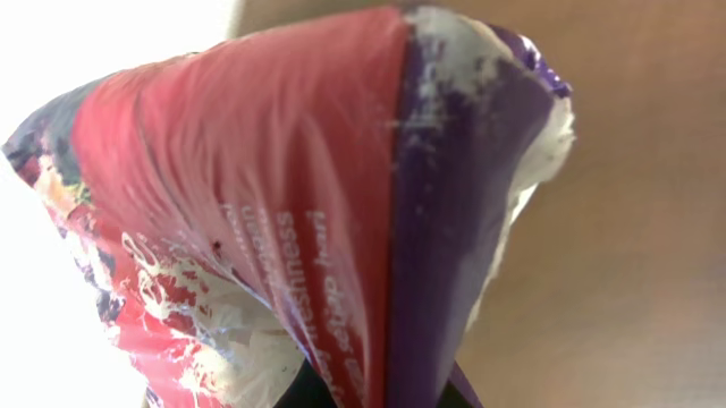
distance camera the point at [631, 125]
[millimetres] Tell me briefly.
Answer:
The point at [631, 125] lies at roughly 156 mm from the camera.
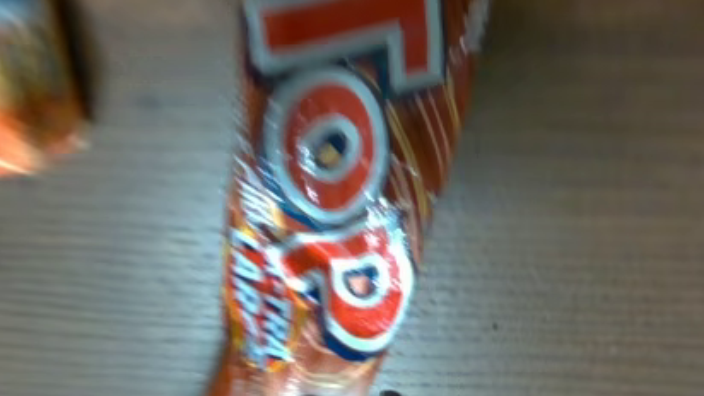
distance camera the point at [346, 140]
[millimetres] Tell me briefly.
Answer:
The point at [346, 140] lies at roughly 94 mm from the camera.
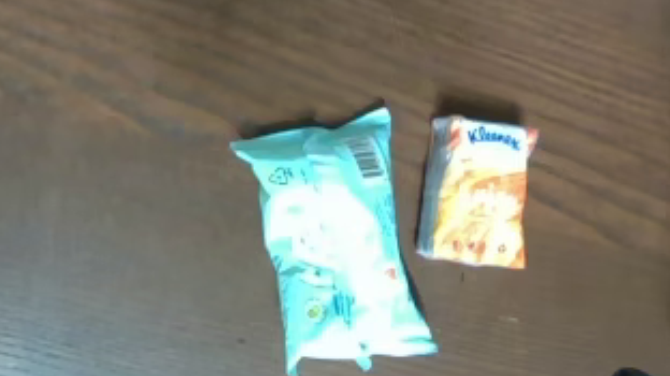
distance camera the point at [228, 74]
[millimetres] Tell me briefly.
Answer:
The point at [228, 74] lies at roughly 357 mm from the camera.
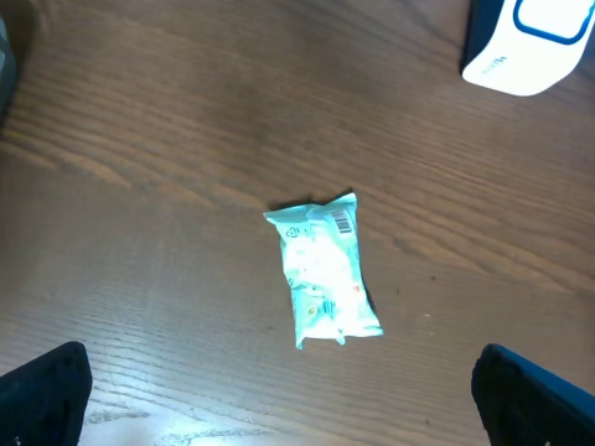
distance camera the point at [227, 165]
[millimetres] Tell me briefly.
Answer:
The point at [227, 165] lies at roughly 355 mm from the camera.
